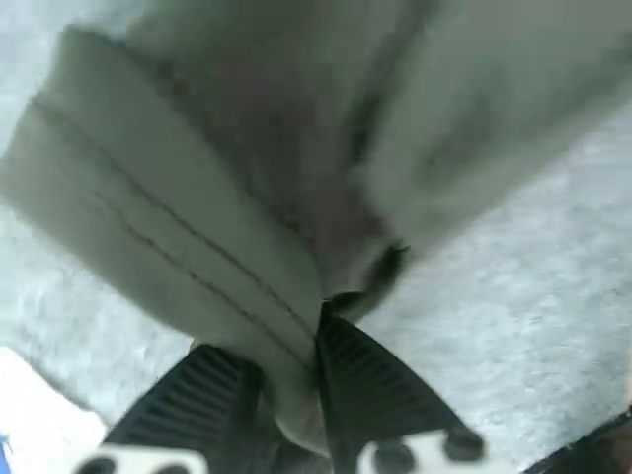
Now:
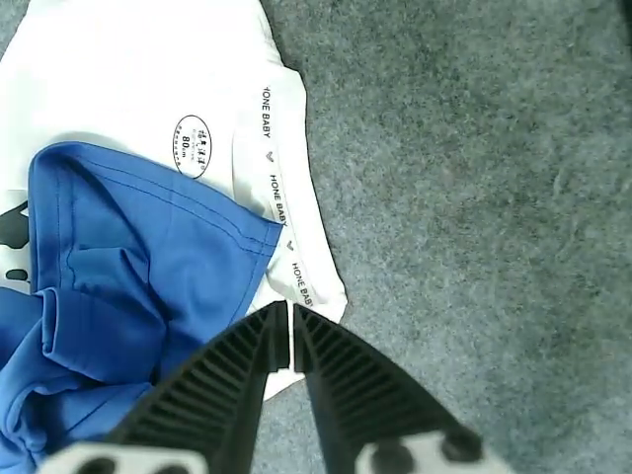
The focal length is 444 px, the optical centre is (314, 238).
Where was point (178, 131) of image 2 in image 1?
out of view
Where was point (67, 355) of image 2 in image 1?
out of view
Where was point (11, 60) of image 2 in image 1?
out of view
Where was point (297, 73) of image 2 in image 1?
out of view
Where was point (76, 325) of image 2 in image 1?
out of view
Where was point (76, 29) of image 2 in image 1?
out of view
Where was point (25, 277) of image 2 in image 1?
out of view
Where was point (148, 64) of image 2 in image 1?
out of view
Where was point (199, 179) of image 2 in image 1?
out of view
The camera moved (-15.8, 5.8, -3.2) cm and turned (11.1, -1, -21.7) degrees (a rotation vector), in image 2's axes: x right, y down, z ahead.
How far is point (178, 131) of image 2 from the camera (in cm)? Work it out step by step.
Same point in image 1: out of view, so can't triangulate
Depth ≈ 23.4 cm
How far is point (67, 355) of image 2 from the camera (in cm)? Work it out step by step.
Same point in image 1: out of view, so can't triangulate
Depth ≈ 19.6 cm
